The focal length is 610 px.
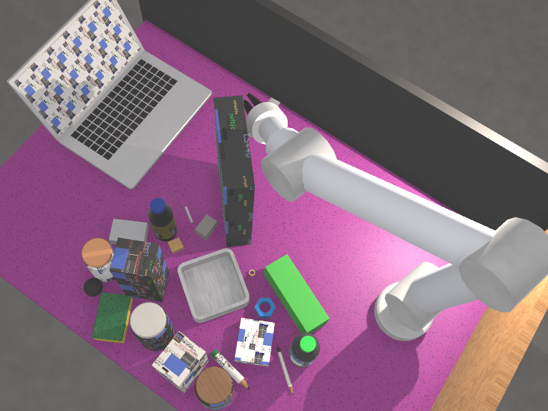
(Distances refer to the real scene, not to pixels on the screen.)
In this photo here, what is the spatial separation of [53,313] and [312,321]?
540 mm

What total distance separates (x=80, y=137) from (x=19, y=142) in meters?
1.169

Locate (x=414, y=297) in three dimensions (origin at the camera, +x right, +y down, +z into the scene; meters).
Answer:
(0.258, 0.170, 1.126)

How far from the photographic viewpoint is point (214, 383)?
1117 millimetres

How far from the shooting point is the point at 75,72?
1.383 metres

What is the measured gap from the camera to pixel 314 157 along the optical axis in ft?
3.404

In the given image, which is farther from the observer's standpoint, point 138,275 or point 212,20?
point 212,20

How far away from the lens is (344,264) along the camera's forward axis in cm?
135.2

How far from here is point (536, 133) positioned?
259.1 centimetres

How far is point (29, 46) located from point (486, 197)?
2.102 m

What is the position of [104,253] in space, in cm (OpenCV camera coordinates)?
(-33.6, 9.6, 121.1)

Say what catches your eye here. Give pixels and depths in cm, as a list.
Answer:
- jar (151, 326): 113.2 cm
- box (140, 269): 112.1 cm

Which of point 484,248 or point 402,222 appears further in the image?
point 402,222

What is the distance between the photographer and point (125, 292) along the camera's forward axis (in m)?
1.268

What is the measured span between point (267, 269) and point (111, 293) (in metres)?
0.326

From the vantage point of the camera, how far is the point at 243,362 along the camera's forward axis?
1244 mm

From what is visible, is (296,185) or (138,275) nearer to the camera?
(296,185)

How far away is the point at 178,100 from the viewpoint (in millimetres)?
1474
